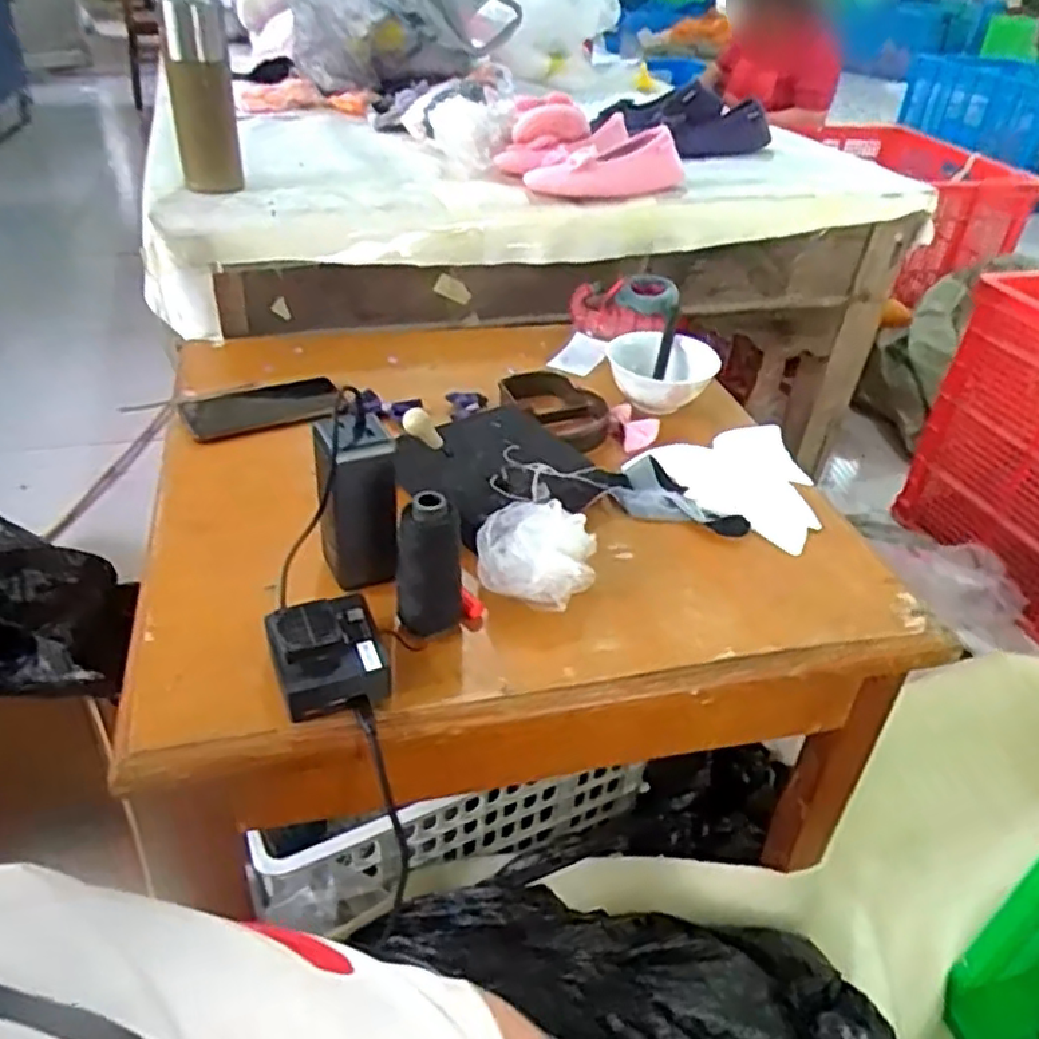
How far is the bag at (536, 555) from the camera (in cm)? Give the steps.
Edges: (476, 546), (596, 546)
Physical size ≈ 9.5 cm
Size in pixels = 596 − 476 = 120 px
Focal length ≈ 820 px
Depth = focal length × physical size / size in pixels = 820 × 9.5 / 120 = 64.9 cm
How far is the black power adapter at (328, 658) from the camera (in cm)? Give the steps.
Edges: (316, 600), (340, 711)
Physical size ≈ 7.6 cm
Size in pixels = √((340 − 316)² + (711 − 600)²) = 114 px
Depth = focal length × physical size / size in pixels = 820 × 7.6 / 114 = 54.7 cm
